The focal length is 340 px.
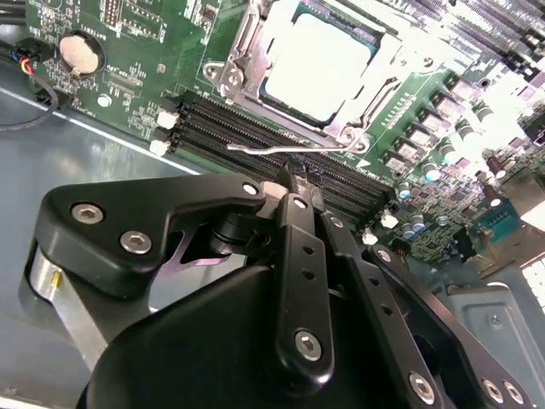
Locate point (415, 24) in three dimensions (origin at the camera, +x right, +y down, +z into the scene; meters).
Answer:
(0.066, -0.081, 0.152)

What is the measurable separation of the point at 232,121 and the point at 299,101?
0.140 ft

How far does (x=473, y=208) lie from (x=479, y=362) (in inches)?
6.43

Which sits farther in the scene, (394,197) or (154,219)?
(394,197)

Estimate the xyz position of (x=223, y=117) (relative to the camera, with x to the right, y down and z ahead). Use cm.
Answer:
(-2.7, -4.9, 19.5)

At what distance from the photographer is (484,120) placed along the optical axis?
0.172 meters

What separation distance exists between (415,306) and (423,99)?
0.393 ft

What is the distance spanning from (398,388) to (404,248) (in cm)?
20.3

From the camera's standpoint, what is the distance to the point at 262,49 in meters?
0.163

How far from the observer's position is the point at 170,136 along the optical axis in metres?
0.194

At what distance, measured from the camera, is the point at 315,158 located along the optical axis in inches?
8.20

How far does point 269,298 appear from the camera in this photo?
0.254ft

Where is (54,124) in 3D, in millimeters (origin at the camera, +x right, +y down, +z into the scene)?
(-125, -45, 194)

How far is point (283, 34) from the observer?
15.7 cm

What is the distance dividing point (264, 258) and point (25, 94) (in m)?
0.191

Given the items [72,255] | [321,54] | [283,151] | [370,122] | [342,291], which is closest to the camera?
[72,255]

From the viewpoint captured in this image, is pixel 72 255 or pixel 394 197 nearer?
pixel 72 255

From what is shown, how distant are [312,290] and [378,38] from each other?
0.130m

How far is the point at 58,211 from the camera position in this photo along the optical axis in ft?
0.225

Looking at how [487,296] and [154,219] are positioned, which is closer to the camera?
[154,219]

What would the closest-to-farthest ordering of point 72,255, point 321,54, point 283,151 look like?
point 72,255, point 321,54, point 283,151

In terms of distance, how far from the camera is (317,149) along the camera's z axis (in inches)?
7.97

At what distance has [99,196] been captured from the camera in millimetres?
78
